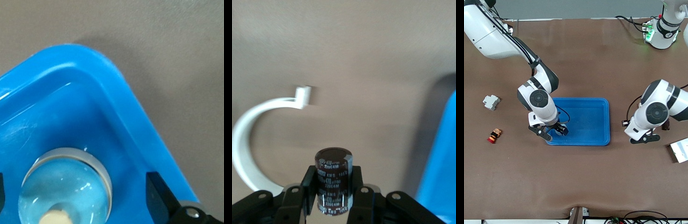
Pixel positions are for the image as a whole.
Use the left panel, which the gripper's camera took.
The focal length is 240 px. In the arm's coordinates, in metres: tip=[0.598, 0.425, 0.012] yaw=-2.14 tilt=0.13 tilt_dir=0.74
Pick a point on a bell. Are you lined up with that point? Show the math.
Bell: at (66, 192)
Going straight down, the gripper lands at: (74, 176)
Offset right in the image ≈ -0.001 m
Offset up in the image ≈ -0.001 m
Image right, in the arm's axes = (cos(yaw), sin(yaw)) = (cos(-2.14), sin(-2.14)) = (-0.539, -0.842)
Image up, in the arm's axes = (-sin(yaw), cos(yaw)) = (0.842, -0.539)
Move = offset right · image right + offset up · image up = -0.001 · (-0.539, -0.842) + (-0.001) · (0.842, -0.539) = (0.000, 0.001) m
Target = tip + move = (0.598, 0.425) + (0.000, 0.001) = (0.598, 0.426) m
Length of the move = √(0.000² + 0.001²) = 0.001 m
Lined up (within 0.02 m)? 0.001 < 0.02, so yes
